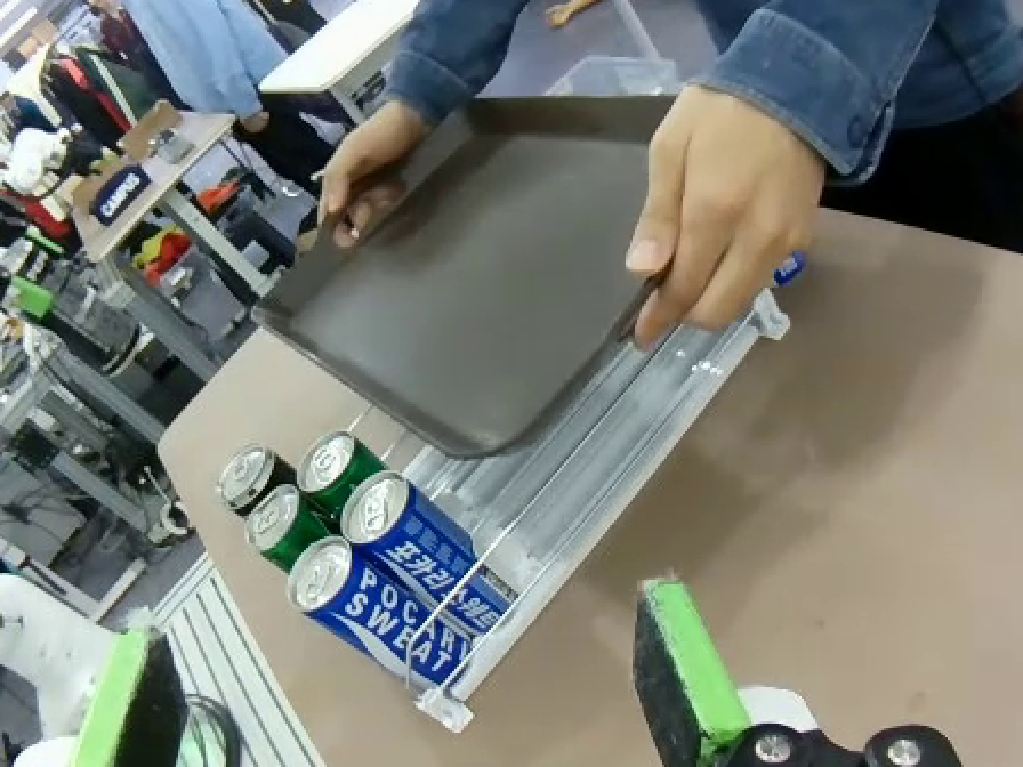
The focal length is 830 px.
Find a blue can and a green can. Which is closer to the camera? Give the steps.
Blue can: pixel (339, 590), depth ~ 47.9 cm
Green can: pixel (339, 459), depth ~ 56.0 cm
Comparison: 47.9 < 56.0
Answer: blue can
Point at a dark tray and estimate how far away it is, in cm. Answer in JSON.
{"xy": [471, 316], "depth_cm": 54.9}
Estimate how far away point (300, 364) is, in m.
1.001
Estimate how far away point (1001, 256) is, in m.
0.509
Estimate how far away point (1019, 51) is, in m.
0.608
